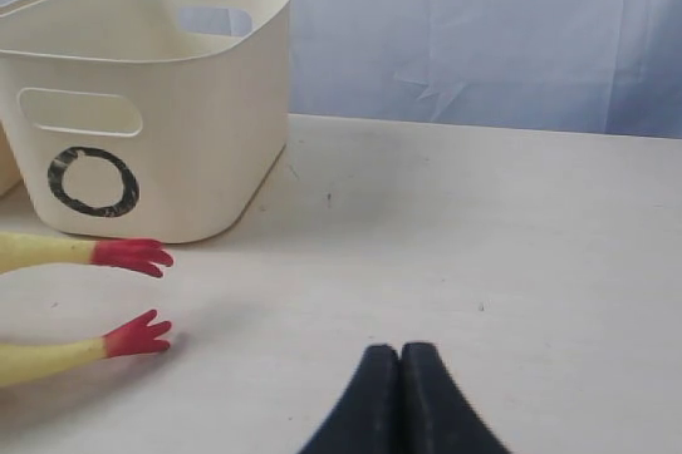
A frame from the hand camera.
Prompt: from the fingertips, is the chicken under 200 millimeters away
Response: Nope

